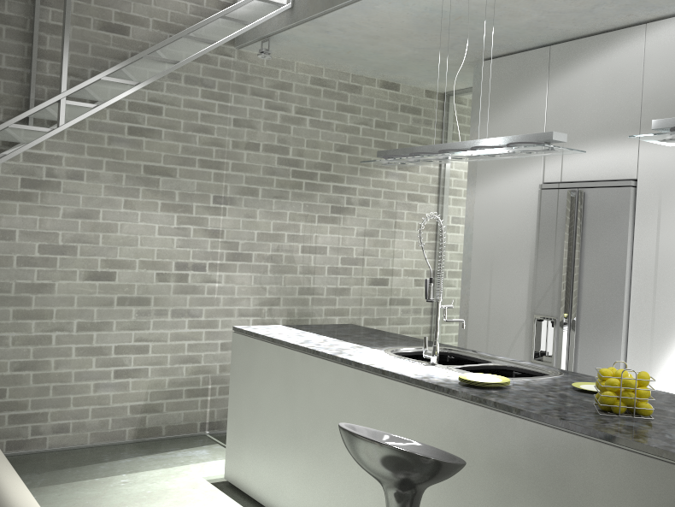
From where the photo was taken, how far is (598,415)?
2.67 meters

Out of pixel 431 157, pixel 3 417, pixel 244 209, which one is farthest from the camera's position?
pixel 244 209

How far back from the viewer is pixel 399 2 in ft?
14.9

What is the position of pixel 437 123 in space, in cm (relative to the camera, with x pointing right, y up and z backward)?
(93, 122, -704)

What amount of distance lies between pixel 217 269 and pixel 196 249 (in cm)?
24

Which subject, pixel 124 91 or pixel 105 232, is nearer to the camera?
pixel 124 91

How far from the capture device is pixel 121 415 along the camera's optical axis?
18.3 ft

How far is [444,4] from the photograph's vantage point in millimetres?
4497

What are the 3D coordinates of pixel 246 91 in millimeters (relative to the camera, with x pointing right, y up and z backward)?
(-712, 1268, -5978)

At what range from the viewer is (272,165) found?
20.1 feet

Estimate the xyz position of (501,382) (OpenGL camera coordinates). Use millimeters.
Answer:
(674, -529, -3082)

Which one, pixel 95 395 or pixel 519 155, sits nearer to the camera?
pixel 519 155

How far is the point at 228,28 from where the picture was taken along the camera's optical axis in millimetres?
5141

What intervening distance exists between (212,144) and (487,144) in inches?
104

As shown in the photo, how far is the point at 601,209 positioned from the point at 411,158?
1.34 metres

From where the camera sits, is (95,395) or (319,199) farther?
(319,199)

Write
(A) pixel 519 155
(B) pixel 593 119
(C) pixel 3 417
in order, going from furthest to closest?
1. (C) pixel 3 417
2. (B) pixel 593 119
3. (A) pixel 519 155

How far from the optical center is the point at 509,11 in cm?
454

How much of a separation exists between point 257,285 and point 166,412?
3.90ft

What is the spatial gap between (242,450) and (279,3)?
2.93 m

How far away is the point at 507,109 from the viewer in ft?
17.9

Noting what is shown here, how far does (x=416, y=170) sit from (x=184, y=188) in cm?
223

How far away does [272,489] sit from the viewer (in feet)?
14.0
